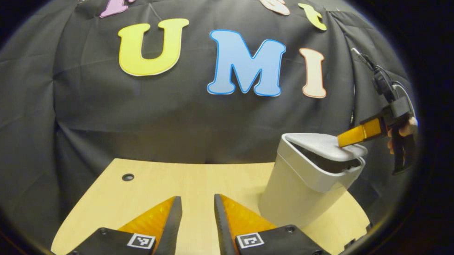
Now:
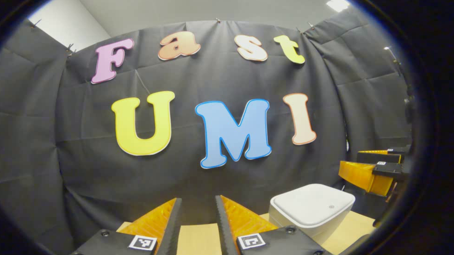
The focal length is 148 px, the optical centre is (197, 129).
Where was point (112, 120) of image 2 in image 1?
[117, 44]
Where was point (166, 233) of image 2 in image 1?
on the gripper
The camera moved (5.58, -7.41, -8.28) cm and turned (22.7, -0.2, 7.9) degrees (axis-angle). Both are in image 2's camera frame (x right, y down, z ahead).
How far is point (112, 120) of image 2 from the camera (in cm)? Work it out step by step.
Match in image 1: (117, 44)
Lens distortion: too large to triangulate
Estimated depth ≈ 48.7 cm
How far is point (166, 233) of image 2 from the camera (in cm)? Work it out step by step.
Match in image 1: it moves with the camera, so can't triangulate
Estimated depth ≈ 7.5 cm
